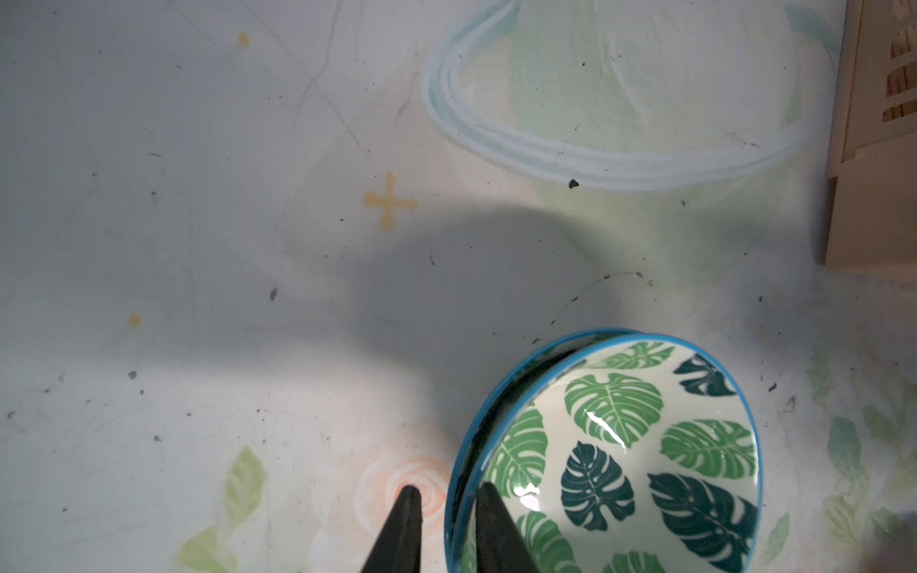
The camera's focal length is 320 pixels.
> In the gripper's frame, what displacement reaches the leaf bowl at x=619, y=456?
3.2 in right, 1.7 in down and 1.7 in forward
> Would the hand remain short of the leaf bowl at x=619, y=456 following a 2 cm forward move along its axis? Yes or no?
yes
